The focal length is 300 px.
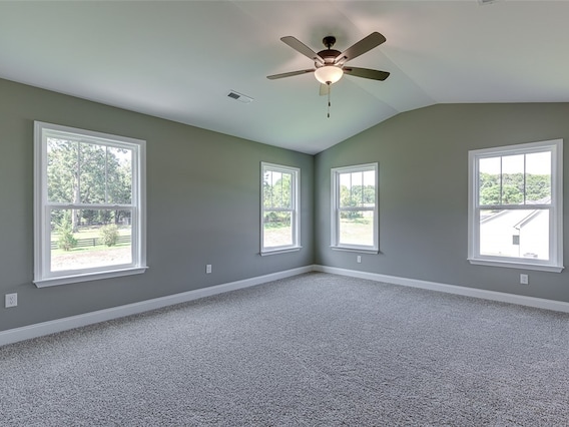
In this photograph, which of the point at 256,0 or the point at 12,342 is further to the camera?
the point at 12,342

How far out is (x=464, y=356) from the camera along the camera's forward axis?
254 cm

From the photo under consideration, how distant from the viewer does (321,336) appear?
3031 mm

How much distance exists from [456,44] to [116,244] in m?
4.13

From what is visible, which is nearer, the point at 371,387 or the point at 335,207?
the point at 371,387

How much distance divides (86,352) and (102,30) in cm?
269

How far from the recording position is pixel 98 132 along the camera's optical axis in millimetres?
3501

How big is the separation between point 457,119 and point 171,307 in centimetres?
478

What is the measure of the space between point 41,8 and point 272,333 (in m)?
3.23

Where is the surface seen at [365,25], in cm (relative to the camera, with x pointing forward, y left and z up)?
(260, -70, 162)

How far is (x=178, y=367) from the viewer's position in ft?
8.09

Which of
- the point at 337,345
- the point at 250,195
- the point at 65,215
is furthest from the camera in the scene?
the point at 250,195

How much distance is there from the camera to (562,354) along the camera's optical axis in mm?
2533

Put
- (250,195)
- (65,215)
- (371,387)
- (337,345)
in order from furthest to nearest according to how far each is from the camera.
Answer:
(250,195) > (65,215) > (337,345) > (371,387)

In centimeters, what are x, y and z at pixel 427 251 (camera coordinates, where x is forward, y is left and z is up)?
(472, -226, -59)

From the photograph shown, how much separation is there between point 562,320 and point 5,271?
578cm

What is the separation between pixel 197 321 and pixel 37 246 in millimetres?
1745

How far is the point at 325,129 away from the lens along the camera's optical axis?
513 cm

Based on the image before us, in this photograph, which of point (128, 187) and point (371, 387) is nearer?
point (371, 387)

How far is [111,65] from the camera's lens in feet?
9.45

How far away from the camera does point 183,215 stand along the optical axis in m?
4.26

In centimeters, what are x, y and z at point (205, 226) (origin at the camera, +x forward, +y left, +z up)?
(452, 114, -18)

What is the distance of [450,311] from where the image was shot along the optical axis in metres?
3.68
